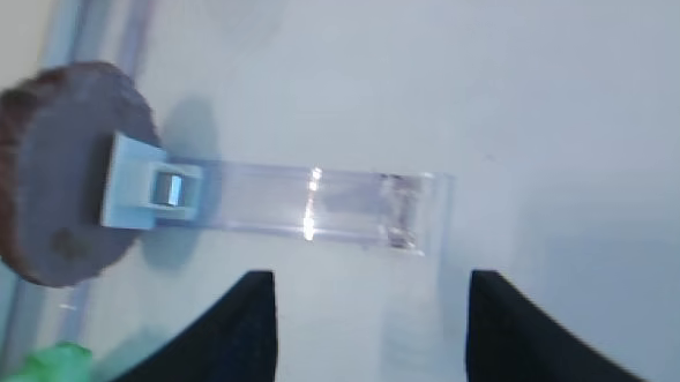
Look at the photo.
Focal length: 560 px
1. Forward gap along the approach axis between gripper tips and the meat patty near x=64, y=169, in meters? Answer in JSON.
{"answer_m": 0.087}
